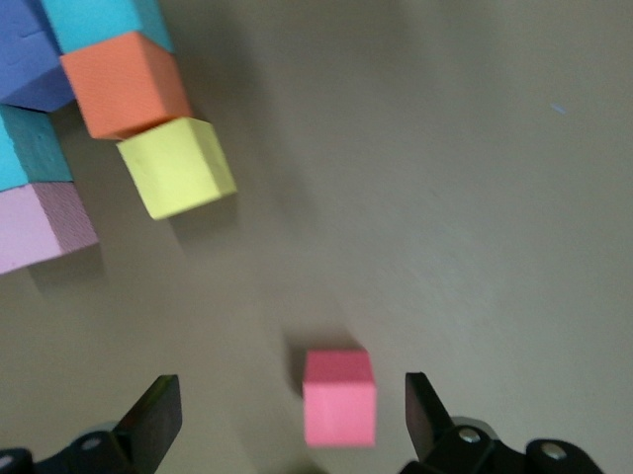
<question>How wide should I open the fingers to get around the orange cube at (126, 83) in mm? Reply in plain English.</question>
<answer>About 85mm.</answer>
<question>Could you tell me the width of the yellow cube at (176, 162) in mm? Reply in plain English.</question>
<answer>It measures about 76mm.</answer>
<question>Range to the purple block at (45, 222) in mm? Reply in plain English.</question>
<answer>Around 300mm.</answer>
<question>What distance is the orange cube at (126, 83) from the camera at in mm? Reply in plain English.</question>
<answer>Looks like 273mm.</answer>
